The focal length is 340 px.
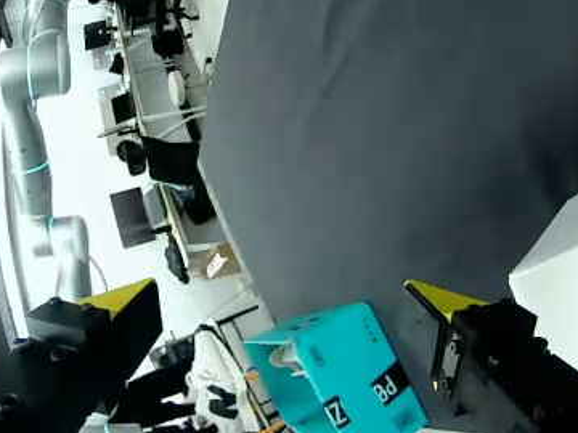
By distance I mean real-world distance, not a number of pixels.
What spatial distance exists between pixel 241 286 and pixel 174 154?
5.255 ft

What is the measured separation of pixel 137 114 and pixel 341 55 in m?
3.328

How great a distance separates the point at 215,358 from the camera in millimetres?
589

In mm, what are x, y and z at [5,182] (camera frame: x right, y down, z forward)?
(-3148, -223, 2797)

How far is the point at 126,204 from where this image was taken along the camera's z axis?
3238 mm

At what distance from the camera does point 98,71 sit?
368.7 cm

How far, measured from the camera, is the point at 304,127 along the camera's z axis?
56.3cm

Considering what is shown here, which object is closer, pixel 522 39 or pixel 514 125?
pixel 522 39

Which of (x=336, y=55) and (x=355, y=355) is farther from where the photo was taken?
(x=355, y=355)

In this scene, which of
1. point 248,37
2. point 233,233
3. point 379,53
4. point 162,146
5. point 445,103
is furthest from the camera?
point 162,146

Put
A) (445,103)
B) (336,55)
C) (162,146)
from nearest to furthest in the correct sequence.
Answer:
1. (445,103)
2. (336,55)
3. (162,146)

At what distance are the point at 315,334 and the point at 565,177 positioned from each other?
16.54 inches

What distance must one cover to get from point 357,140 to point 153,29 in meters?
3.656

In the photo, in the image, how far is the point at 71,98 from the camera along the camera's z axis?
3.441m

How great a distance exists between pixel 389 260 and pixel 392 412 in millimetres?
286

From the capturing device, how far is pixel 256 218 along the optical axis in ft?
3.003

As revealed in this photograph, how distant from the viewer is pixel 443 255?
15.42 inches

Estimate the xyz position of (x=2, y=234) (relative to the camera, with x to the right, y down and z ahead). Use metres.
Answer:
(-2.760, 0.327, 2.431)

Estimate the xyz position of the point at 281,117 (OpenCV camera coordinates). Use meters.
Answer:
(-0.013, -0.185, 0.619)

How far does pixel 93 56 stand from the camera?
143.38 inches

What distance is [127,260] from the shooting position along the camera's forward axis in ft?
10.368

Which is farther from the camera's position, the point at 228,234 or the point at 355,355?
the point at 228,234

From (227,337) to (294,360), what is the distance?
9.050 feet
